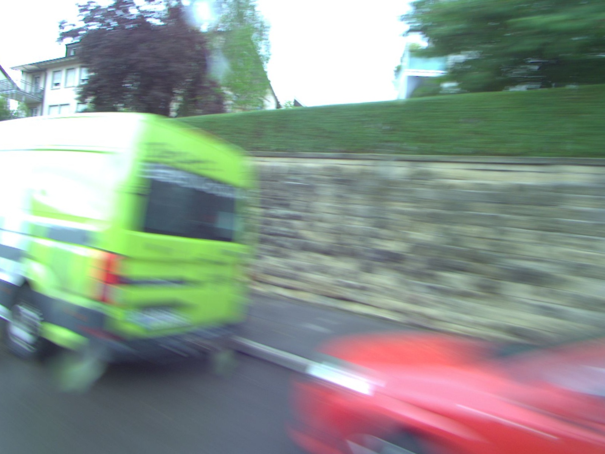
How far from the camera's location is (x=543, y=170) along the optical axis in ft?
19.8

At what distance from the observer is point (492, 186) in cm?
635

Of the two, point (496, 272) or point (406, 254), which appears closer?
point (496, 272)

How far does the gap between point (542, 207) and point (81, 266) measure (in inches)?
249

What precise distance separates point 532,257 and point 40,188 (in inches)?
262

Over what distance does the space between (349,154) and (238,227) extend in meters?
3.84

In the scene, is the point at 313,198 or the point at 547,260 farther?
the point at 313,198

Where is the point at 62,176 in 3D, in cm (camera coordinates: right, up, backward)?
(-238, 48, -369)

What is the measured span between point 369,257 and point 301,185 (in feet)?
7.20

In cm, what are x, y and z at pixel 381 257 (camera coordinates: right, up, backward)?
(147, -55, -699)

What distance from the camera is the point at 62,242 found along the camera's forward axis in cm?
344

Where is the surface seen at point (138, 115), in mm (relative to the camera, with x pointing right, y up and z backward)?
(-1484, 972, -3394)

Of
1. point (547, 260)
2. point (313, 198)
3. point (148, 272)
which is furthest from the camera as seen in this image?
point (313, 198)

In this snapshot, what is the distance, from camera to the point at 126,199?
10.6ft

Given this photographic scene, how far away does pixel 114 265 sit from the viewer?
10.5 feet

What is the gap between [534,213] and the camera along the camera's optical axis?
594cm

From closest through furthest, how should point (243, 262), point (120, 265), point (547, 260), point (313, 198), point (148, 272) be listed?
point (120, 265), point (148, 272), point (243, 262), point (547, 260), point (313, 198)

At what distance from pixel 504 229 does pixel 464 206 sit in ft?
2.32

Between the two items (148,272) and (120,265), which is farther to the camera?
(148,272)

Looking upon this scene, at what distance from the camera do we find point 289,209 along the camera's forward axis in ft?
27.1

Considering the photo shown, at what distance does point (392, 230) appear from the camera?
703cm

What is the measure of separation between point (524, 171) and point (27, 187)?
6.95m

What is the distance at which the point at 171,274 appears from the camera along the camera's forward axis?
12.0 feet
